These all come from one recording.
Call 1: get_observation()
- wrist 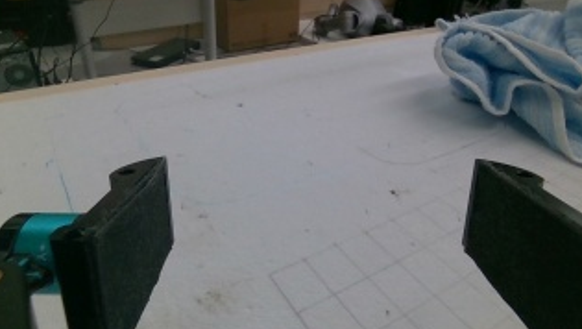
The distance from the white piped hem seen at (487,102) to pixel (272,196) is 7.5 inches.
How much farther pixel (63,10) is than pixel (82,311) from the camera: 75.2 inches.
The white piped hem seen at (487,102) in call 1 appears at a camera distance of 12.3 inches.
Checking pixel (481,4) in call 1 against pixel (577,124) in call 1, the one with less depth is pixel (577,124) in call 1.
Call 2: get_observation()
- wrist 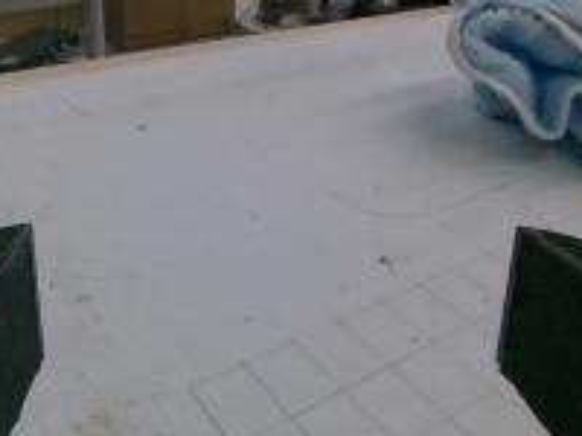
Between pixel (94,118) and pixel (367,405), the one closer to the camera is pixel (367,405).
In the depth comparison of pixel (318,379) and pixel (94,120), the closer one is pixel (318,379).
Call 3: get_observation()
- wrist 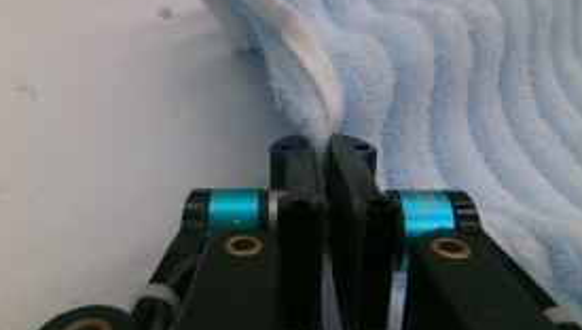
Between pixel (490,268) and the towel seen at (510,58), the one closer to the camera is pixel (490,268).
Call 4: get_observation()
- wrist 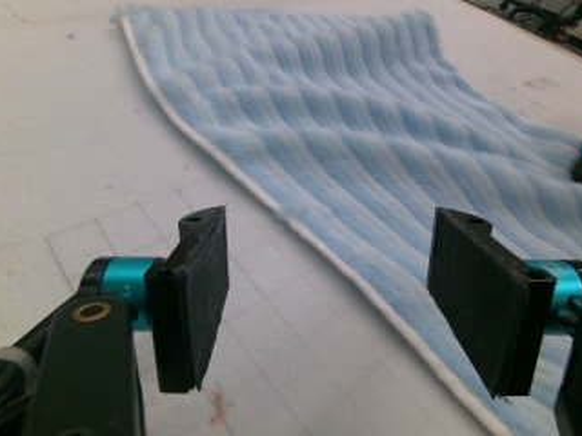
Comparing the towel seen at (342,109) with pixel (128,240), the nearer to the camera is pixel (128,240).
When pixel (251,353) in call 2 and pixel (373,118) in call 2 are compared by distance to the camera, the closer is pixel (251,353) in call 2.
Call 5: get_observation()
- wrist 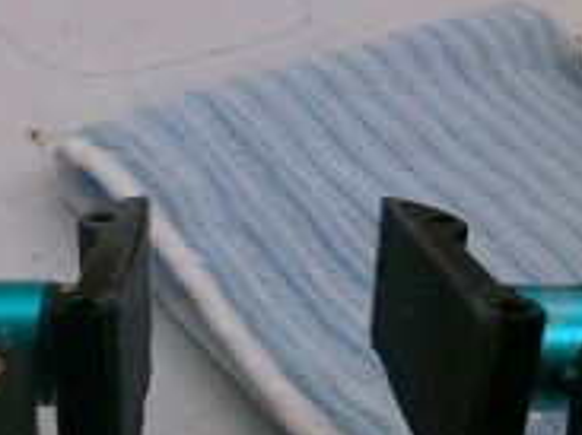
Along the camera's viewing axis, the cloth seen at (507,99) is 12.0 inches out.
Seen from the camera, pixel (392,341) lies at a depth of 4.0 inches.
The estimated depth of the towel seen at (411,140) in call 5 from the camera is 10.0 inches.
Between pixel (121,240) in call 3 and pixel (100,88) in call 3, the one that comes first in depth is pixel (121,240) in call 3.
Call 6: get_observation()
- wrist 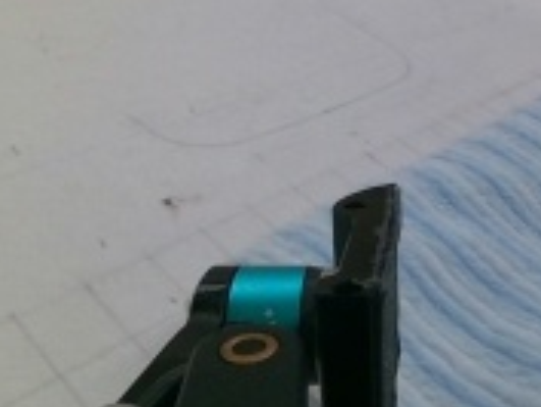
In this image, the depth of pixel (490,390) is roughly 6.9 inches.
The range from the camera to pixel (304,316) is 3.1 inches.
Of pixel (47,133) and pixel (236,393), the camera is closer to pixel (236,393).
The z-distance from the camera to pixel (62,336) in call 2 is 7.7 inches.
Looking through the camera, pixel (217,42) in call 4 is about 12.3 inches away.
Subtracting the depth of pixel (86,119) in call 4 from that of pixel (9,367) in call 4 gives -6.1 inches.
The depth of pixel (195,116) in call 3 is 5.7 inches.
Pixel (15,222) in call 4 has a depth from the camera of 6.4 inches.
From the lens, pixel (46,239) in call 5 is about 6.4 inches away.
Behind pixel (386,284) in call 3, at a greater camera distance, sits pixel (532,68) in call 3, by 3.5 inches.
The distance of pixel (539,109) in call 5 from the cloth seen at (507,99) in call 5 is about 0.6 inches.
